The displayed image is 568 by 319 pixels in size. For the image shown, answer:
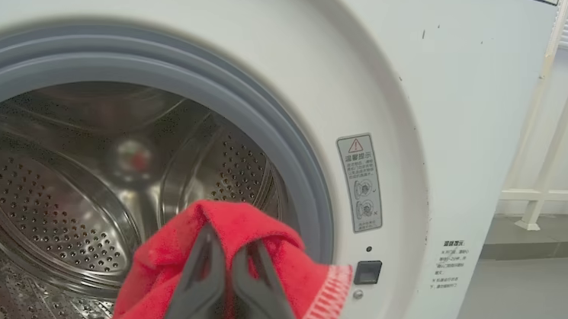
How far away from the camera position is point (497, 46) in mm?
271

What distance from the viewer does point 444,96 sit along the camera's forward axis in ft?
0.88

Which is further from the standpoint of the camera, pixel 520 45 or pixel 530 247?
pixel 530 247

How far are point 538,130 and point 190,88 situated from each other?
1.51m

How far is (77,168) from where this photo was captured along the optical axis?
514mm

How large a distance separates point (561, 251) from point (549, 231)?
8.6 centimetres

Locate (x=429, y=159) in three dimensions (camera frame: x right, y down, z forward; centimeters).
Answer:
(10.1, 0.0, 27.8)

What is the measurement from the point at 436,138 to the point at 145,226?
18.49 inches

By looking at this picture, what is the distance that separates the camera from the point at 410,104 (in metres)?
0.26

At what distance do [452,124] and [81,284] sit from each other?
562mm

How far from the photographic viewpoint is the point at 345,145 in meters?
0.27

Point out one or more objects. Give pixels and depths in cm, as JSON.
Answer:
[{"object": "perforated steel drum", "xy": [44, 211], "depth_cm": 49.9}]

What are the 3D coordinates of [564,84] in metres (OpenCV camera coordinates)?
(0.924, -0.250, 1.360)

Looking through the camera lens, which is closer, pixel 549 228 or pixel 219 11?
pixel 219 11

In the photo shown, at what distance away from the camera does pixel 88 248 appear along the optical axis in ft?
1.79

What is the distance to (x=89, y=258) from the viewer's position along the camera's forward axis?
54.7cm

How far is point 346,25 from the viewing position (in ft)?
0.76

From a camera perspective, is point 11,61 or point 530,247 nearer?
point 11,61
